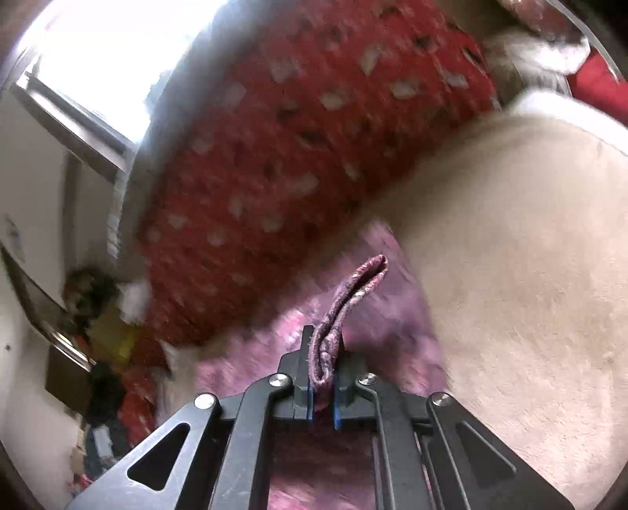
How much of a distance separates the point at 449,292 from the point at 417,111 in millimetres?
256

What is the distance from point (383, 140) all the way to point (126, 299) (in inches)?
33.23

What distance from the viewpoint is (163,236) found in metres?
0.394

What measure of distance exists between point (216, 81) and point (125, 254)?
0.393 metres

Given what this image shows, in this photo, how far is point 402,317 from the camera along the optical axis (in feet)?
0.503

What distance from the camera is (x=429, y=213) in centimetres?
19.8

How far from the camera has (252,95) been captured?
0.252m

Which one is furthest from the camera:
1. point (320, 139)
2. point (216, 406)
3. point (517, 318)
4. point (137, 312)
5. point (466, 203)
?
point (137, 312)

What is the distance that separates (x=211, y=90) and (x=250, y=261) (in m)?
0.297

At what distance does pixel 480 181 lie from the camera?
0.537 feet

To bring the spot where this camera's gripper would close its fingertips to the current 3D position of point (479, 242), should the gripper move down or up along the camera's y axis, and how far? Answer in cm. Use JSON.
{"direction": "up", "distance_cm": 5.4}

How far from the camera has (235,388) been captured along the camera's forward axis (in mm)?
259

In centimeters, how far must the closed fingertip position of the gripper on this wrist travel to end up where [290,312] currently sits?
14.0

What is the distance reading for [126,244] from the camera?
1.263 feet

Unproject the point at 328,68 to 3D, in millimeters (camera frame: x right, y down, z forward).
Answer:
(14, -249, 229)

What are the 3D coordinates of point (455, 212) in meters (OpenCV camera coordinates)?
(0.113, -0.046, 0.173)

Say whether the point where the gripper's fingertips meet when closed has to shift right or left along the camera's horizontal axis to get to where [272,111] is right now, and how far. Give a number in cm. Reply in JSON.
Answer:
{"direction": "left", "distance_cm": 5.9}

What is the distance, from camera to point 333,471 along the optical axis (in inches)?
4.72

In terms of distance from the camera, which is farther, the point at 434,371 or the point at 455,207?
the point at 455,207

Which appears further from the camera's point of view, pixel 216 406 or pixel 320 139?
pixel 320 139

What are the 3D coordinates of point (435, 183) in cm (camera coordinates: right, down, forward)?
(11.6, -8.3, 20.9)

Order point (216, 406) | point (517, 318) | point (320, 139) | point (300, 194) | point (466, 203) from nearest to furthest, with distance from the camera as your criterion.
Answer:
point (216, 406)
point (517, 318)
point (466, 203)
point (320, 139)
point (300, 194)

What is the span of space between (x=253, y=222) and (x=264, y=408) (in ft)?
1.125

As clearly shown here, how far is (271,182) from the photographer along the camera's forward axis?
334 millimetres

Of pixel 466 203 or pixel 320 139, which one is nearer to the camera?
pixel 466 203

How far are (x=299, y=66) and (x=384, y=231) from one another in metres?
0.236

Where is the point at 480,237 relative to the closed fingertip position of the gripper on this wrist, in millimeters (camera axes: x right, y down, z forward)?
(114, -58, 14)
